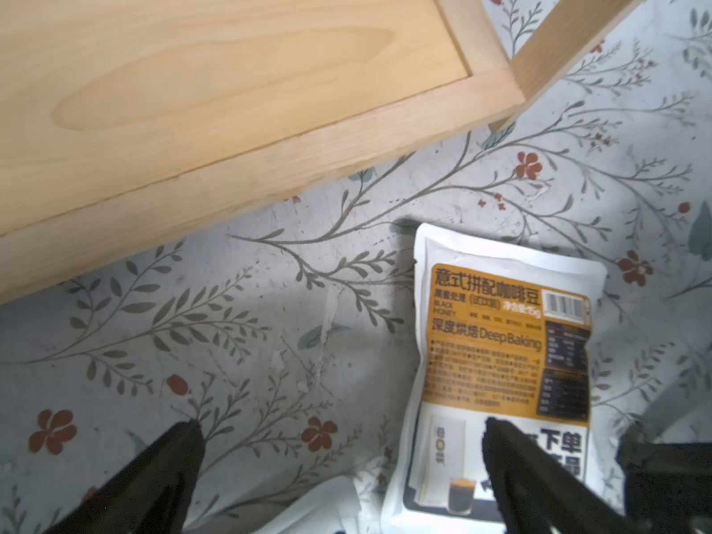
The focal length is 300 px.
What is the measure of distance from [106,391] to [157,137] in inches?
3.80

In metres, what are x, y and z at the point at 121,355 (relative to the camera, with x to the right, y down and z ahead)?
(-0.096, 0.034, 0.117)

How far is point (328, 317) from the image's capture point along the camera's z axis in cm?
13.4

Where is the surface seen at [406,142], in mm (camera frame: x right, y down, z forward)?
(20, -48, 126)

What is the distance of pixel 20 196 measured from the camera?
9.9 centimetres

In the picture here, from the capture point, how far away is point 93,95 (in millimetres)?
108

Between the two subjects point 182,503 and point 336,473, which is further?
point 336,473

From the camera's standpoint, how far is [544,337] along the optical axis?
0.484 ft

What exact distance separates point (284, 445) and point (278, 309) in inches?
2.08

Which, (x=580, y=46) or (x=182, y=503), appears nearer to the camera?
(x=182, y=503)

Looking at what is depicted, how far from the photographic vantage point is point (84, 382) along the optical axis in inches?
4.46

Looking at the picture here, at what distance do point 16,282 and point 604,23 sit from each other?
0.21 meters

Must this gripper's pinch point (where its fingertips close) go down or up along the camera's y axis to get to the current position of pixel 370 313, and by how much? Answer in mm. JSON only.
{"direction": "up", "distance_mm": 30}

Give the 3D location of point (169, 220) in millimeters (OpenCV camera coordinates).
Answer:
(-68, -16, 105)

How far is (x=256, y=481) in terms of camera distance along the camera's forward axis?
120 mm

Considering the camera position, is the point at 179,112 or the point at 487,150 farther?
the point at 487,150

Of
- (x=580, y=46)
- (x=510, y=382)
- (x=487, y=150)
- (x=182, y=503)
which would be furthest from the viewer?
(x=487, y=150)

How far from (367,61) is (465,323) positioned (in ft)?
0.38

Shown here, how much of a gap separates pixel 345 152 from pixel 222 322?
85 mm

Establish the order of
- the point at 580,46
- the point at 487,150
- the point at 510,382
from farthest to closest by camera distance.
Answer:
the point at 487,150 → the point at 510,382 → the point at 580,46

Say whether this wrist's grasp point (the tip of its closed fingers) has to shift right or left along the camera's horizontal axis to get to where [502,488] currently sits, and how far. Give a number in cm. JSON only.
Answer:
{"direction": "right", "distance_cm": 4.8}

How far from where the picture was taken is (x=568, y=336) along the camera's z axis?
150 mm

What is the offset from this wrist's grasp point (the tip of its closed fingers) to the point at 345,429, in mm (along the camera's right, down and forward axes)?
(1, 15, 34)

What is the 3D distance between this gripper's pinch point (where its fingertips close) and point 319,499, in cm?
4.1

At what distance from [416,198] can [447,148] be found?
3.1 centimetres

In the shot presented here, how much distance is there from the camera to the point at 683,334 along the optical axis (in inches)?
6.48

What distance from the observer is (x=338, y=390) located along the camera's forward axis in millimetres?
130
